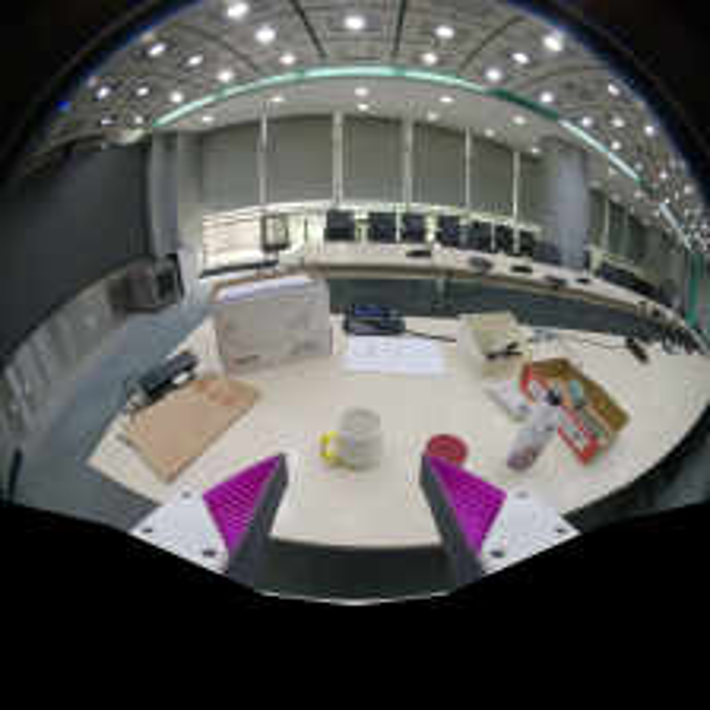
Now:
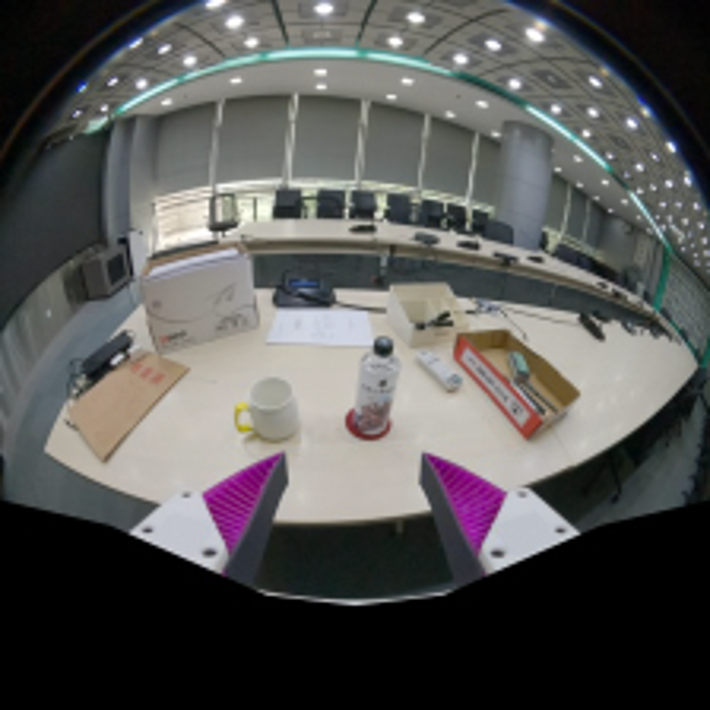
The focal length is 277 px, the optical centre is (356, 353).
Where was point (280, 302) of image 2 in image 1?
[351, 329]
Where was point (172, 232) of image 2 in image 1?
[222, 251]
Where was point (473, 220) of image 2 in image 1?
[521, 241]
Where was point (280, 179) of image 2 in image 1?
[330, 200]
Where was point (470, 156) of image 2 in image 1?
[512, 175]
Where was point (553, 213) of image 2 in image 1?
[594, 230]
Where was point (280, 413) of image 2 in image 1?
[368, 443]
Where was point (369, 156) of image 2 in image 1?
[415, 178]
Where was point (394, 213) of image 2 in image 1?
[445, 236]
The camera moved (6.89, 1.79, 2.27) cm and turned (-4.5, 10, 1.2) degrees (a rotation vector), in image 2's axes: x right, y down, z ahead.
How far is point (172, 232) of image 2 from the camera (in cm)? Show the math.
Same point in image 1: (222, 251)
Lens distortion: too large to triangulate
Depth ≈ 402.8 cm
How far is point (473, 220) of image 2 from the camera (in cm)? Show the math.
Same point in image 1: (521, 241)
Lens distortion: too large to triangulate
Depth ≈ 558.4 cm
